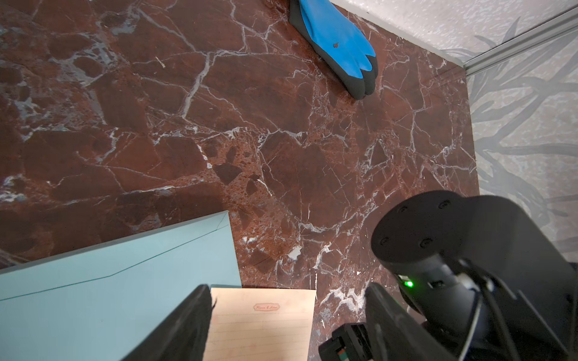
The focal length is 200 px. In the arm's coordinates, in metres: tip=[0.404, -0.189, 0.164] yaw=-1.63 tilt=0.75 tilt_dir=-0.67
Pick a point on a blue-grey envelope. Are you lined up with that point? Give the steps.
Blue-grey envelope: pixel (119, 291)
Going straight down, the gripper lands at: (224, 243)
Error right in the image ≈ -0.092 m
Error up in the image ≈ -0.032 m
Image right, in the arm's axes = (cos(yaw), sin(yaw)) = (cos(-1.63), sin(-1.63)) = (-0.059, -0.998)
Image up, in the arm's axes = (-sin(yaw), cos(yaw)) = (0.998, -0.059)
Move = error right × image right + error up × image up = -0.092 × (-0.059, -0.998) + (-0.032) × (0.998, -0.059) = (-0.027, 0.094) m
Target = tip + move = (0.404, -0.189) + (-0.027, 0.094) = (0.377, -0.095) m
Length of the move = √((-0.027)² + 0.094²) = 0.098 m
Lined up (within 0.02 m)? 0.098 ≥ 0.02, so no
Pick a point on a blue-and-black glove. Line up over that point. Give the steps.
Blue-and-black glove: pixel (340, 47)
Going straight down, the gripper lands at: (224, 243)
Error right in the image ≈ 0.154 m
Error up in the image ≈ 0.258 m
Image right, in the arm's axes = (cos(yaw), sin(yaw)) = (cos(-1.63), sin(-1.63)) = (-0.059, -0.998)
Image up, in the arm's axes = (-sin(yaw), cos(yaw)) = (0.998, -0.059)
Move = error right × image right + error up × image up = 0.154 × (-0.059, -0.998) + 0.258 × (0.998, -0.059) = (0.248, -0.169) m
Target = tip + move = (0.404, -0.189) + (0.248, -0.169) = (0.652, -0.358) m
Length of the move = √(0.248² + (-0.169)²) = 0.300 m
Lined up before moving (within 0.02 m)? 0.300 ≥ 0.02, so no
